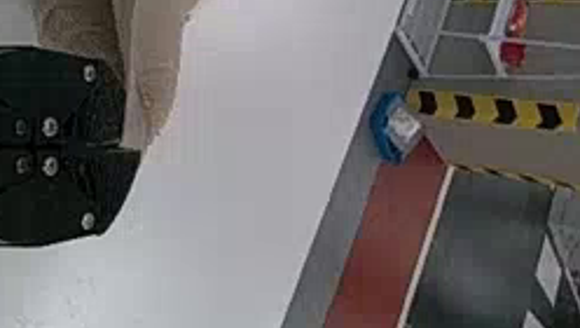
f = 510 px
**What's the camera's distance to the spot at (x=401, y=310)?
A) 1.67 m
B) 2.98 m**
B) 2.98 m

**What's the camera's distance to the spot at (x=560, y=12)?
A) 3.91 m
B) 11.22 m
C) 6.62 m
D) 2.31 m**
D) 2.31 m

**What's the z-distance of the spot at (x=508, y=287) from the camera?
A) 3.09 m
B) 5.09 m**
B) 5.09 m

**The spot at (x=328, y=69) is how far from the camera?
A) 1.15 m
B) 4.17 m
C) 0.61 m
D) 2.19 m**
C) 0.61 m

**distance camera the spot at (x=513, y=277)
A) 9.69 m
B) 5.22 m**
B) 5.22 m

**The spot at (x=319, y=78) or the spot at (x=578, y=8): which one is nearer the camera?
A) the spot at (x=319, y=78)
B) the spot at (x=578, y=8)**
A) the spot at (x=319, y=78)

